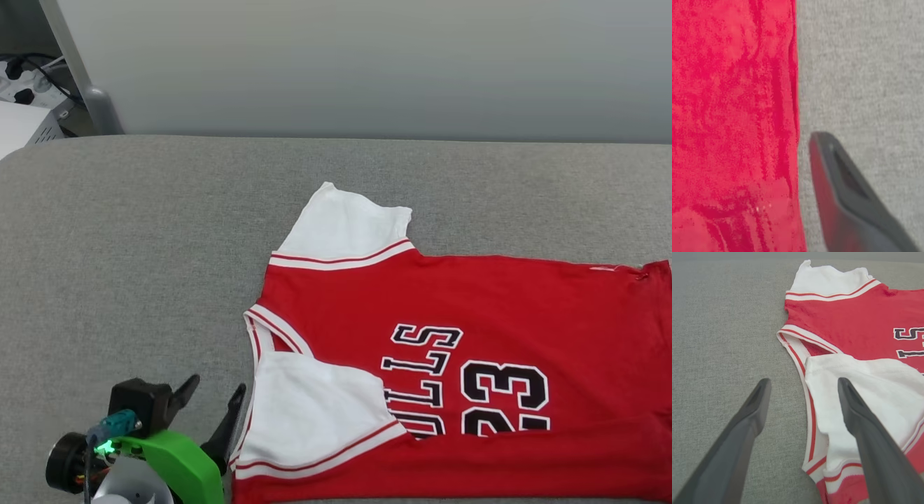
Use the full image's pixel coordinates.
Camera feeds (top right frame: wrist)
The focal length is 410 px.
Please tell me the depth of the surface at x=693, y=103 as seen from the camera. 19.0 cm
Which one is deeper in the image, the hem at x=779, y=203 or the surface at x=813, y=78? the surface at x=813, y=78
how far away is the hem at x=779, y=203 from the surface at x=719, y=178 3.0 cm
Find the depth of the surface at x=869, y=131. 19.3 cm
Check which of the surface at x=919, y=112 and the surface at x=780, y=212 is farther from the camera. the surface at x=919, y=112
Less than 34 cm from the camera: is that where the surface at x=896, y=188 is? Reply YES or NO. YES
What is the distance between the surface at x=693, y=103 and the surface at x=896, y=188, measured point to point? 9.8 cm
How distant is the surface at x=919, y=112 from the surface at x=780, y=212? 7.9 cm
